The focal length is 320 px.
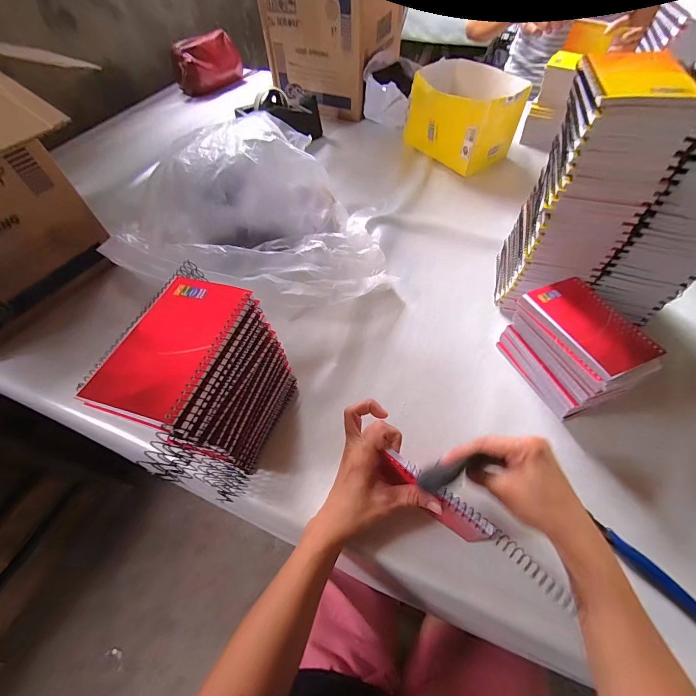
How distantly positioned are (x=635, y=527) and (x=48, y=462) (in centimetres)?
129.6

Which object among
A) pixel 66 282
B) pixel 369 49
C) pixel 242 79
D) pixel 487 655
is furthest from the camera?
pixel 242 79

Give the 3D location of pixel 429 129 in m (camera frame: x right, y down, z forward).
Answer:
(0.181, -0.484, 0.709)

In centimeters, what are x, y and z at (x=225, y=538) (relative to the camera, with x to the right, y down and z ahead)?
(-39.5, 61.2, 102.6)

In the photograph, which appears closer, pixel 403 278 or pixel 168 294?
pixel 168 294

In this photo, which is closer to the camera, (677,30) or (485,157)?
(677,30)

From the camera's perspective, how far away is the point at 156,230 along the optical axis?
47.0 centimetres

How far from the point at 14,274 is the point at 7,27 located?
0.793 m

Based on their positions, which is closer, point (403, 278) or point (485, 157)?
point (403, 278)

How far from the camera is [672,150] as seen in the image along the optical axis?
0.291 m

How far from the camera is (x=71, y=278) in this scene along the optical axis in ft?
1.699

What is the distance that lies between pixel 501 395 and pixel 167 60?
1.473 m

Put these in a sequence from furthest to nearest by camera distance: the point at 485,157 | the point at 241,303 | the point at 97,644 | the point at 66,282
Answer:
the point at 97,644 > the point at 485,157 > the point at 66,282 > the point at 241,303

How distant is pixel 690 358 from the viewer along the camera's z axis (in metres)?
0.450

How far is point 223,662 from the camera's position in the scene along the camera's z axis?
10.74 inches

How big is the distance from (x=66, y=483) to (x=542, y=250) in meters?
1.322

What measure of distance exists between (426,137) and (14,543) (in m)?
1.494

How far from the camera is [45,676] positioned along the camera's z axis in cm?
84.7

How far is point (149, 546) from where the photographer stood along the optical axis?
3.330 feet

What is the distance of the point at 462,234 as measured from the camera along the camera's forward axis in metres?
0.607

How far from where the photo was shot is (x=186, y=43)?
2.991 ft

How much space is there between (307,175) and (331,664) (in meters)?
0.653

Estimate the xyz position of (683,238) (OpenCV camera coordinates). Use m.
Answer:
(0.365, -0.119, 0.347)
